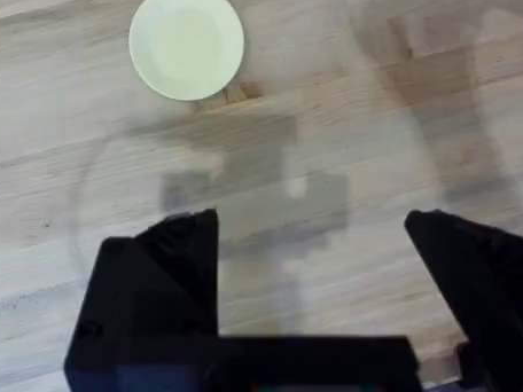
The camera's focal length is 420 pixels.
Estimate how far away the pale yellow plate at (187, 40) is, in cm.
42.7
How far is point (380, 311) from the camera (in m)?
0.459
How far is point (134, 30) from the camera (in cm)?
41.9
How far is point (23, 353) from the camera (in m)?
0.445
